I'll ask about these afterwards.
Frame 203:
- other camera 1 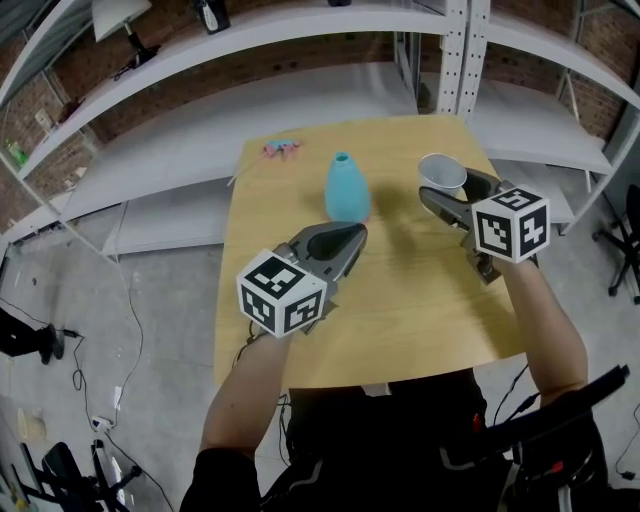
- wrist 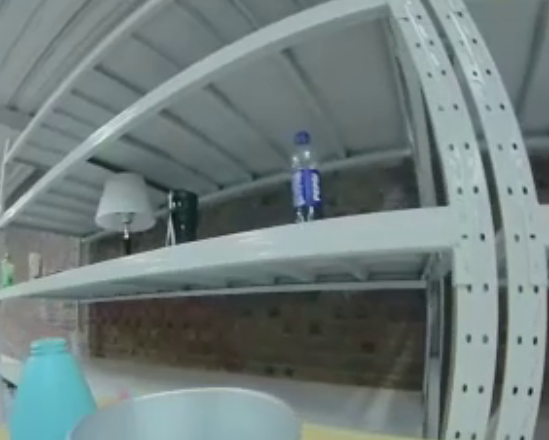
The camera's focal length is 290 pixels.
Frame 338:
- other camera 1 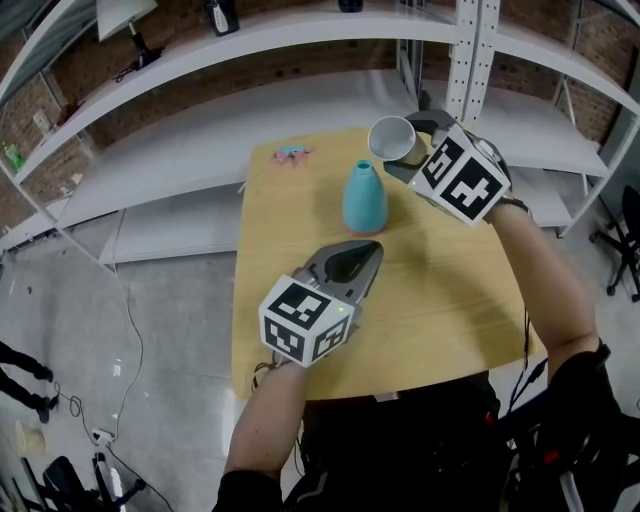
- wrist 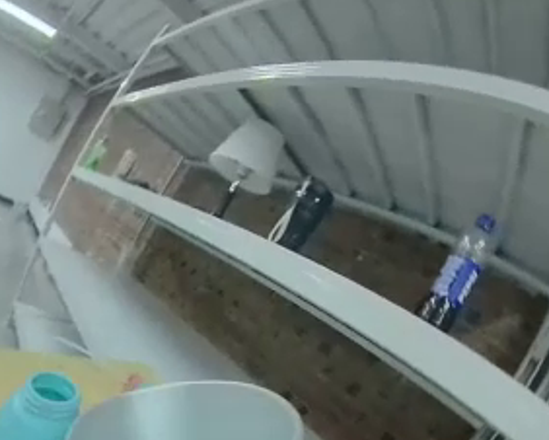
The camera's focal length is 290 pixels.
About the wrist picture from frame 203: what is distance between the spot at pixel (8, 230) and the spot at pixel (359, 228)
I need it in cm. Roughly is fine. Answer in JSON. {"value_cm": 409}
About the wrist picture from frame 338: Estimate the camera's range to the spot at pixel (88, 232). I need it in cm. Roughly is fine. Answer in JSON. {"value_cm": 252}
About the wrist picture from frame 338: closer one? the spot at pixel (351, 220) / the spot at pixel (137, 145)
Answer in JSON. {"value": "spot at pixel (351, 220)"}
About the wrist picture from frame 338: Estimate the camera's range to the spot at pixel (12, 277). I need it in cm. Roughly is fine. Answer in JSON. {"value_cm": 190}
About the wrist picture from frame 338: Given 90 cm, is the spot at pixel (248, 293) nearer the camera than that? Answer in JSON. {"value": false}
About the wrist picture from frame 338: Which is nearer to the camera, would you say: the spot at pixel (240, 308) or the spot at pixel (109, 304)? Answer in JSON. {"value": "spot at pixel (109, 304)"}
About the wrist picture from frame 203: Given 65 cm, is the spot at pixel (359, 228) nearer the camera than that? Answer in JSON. {"value": true}
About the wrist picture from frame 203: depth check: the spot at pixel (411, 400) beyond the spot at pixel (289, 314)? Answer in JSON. {"value": false}
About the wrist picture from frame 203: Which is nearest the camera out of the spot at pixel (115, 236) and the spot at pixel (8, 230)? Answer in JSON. {"value": "spot at pixel (115, 236)"}
